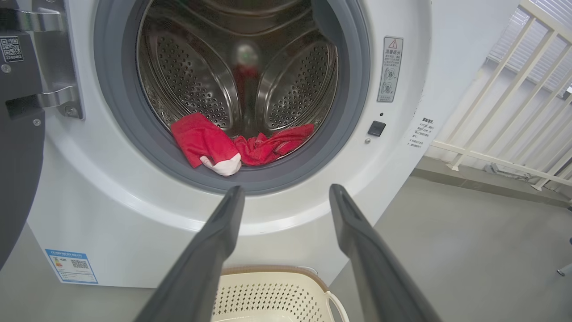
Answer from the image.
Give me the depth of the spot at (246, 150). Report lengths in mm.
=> about 405 mm
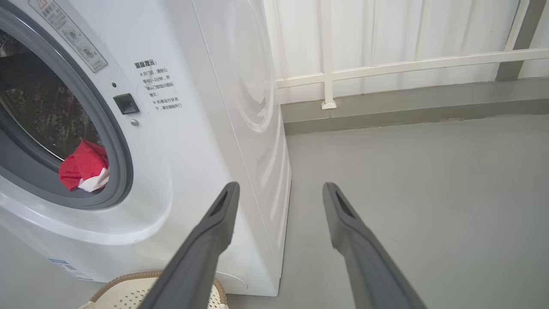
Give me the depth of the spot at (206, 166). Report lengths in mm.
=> about 253 mm
